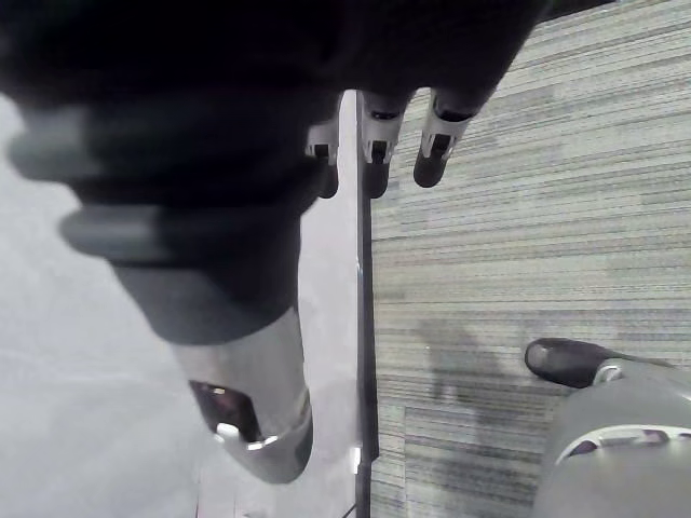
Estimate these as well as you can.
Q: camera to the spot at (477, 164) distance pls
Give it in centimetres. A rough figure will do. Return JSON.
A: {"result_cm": 68}
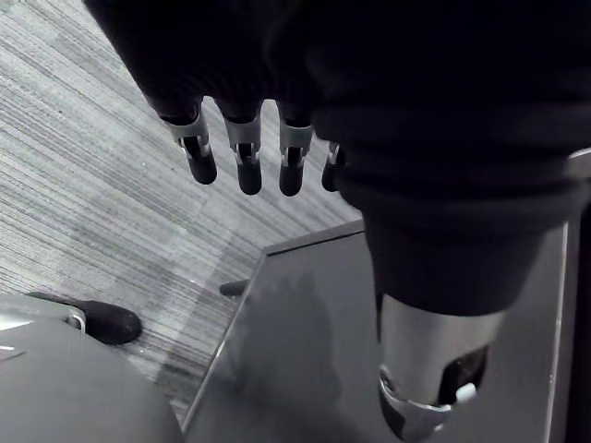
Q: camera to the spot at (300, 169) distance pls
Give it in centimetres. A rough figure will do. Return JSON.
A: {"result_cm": 18}
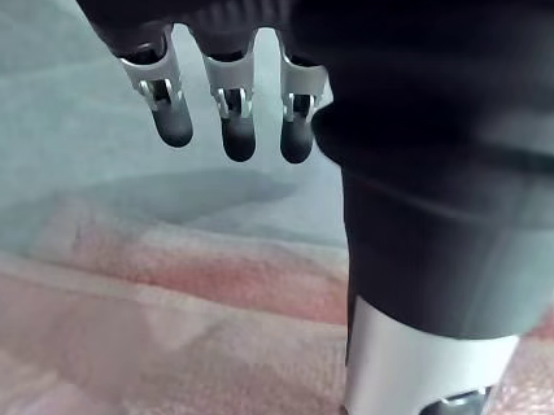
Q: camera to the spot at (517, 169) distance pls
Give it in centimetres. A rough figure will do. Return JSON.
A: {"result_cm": 5}
